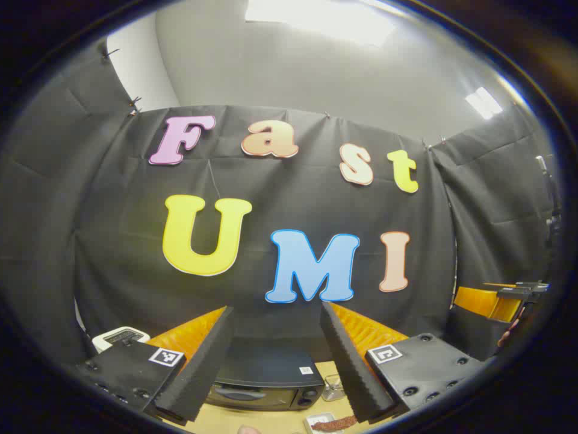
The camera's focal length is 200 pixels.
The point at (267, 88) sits 180 centimetres from the camera.
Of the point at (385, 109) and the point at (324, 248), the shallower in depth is the point at (324, 248).
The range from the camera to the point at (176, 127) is 76 centimetres.
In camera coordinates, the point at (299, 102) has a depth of 198 centimetres.
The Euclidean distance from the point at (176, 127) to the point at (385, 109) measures 231 centimetres.
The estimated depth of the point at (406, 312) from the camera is 71 centimetres.
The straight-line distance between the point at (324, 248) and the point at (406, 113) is 240 centimetres.
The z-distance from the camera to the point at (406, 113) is 177 centimetres.
